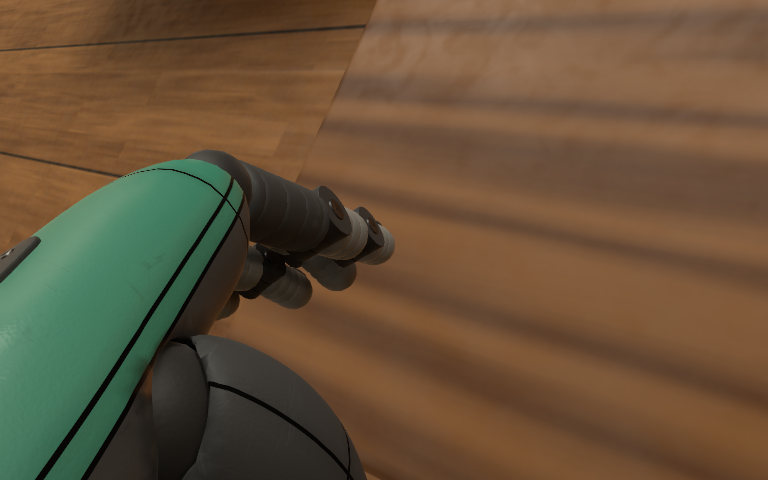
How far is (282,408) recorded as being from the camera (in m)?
0.101

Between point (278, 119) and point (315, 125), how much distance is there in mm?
150

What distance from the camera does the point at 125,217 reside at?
109 mm

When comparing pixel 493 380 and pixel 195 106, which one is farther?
pixel 195 106

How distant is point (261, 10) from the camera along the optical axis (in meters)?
2.053

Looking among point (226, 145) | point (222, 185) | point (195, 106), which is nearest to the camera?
point (222, 185)

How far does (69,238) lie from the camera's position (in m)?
0.103

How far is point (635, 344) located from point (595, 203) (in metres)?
0.075

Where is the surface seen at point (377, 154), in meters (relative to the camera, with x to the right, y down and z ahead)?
(-0.004, -0.056, 0.440)

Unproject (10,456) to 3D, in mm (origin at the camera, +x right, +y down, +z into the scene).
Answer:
(-40, 23, 72)

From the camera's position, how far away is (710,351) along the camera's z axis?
0.279 metres

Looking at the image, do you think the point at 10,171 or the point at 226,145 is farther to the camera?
the point at 10,171

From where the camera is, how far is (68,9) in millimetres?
3036

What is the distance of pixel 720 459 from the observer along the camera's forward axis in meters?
0.261

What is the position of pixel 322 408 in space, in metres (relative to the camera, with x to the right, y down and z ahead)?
(-0.010, 0.027, 0.109)

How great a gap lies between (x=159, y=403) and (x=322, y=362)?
308mm

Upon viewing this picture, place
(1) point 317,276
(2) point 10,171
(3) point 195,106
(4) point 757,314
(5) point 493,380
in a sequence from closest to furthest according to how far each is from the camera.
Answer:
1. (1) point 317,276
2. (4) point 757,314
3. (5) point 493,380
4. (3) point 195,106
5. (2) point 10,171

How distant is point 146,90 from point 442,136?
82.27 inches

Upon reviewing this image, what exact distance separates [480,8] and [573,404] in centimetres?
26.4

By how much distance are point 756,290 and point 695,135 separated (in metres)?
0.082

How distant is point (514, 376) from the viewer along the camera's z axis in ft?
1.061

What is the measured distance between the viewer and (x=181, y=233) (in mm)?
111

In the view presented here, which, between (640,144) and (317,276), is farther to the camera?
(640,144)
